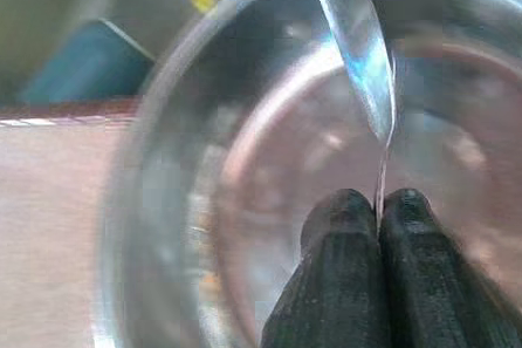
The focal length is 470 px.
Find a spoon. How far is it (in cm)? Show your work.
Pixel: (356, 38)
Endpoints: (350, 82), (394, 70)
Span in the image = √((394 − 350)² + (82 − 70)²) = 46 px
True span ≈ 1.2 cm
Depth = focal length × true span / span in the image = 470 × 1.2 / 46 = 12.3 cm
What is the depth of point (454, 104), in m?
0.144
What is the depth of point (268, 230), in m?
0.153
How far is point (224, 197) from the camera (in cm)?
15.6
